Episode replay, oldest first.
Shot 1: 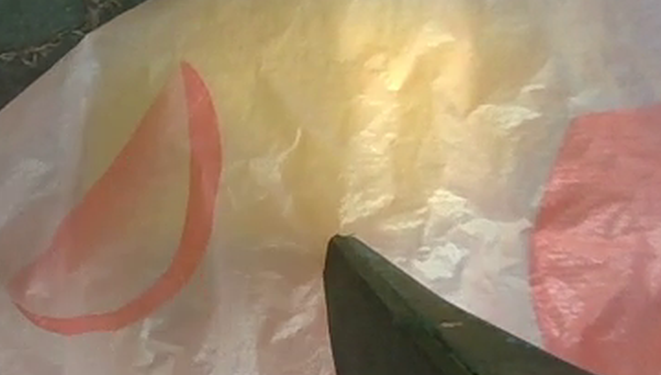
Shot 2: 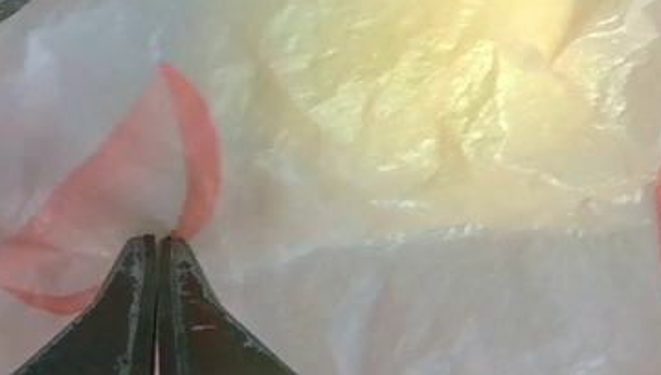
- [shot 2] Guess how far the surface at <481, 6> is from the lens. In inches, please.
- about 5.8 inches
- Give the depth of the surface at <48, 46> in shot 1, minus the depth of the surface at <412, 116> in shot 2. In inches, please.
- 1.0 inches
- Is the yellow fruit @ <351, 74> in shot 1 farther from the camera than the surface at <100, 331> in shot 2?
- yes
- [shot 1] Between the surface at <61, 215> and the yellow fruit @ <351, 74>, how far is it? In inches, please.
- about 2.4 inches
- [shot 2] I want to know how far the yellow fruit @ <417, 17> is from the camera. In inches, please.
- about 5.6 inches
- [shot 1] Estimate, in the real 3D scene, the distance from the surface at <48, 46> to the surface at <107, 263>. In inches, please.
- about 2.3 inches
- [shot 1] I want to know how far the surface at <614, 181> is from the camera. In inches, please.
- about 6.9 inches
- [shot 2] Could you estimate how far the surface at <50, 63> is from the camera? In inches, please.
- about 4.8 inches
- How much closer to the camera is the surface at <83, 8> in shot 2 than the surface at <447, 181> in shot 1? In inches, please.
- 1.4 inches
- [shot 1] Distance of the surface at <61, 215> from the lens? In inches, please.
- about 5.4 inches
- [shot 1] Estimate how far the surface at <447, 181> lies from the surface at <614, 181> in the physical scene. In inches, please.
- about 1.5 inches
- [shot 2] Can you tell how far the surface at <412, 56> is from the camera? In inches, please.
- about 5.6 inches
